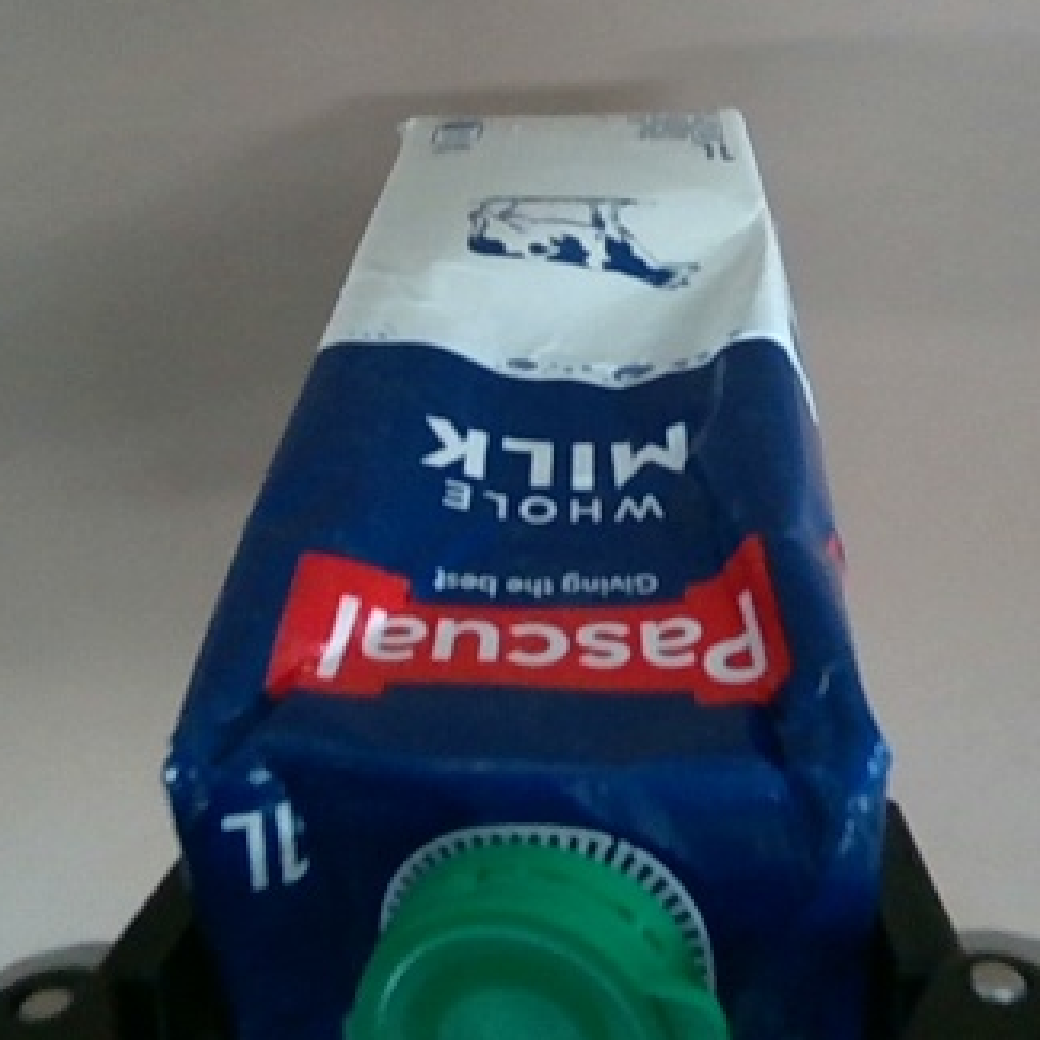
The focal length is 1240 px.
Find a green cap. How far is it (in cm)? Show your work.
Location: (536, 1009)
Endpoints: (356, 1000), (715, 1000)
Size in pixels = 715 - 356 = 359 px
Actual size: about 3.0 cm
Depth = focal length * actual size / size in pixels = 1240 * 3.0 / 359 = 10.4 cm
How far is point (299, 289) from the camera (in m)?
0.35
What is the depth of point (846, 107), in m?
0.33
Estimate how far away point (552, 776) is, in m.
0.10
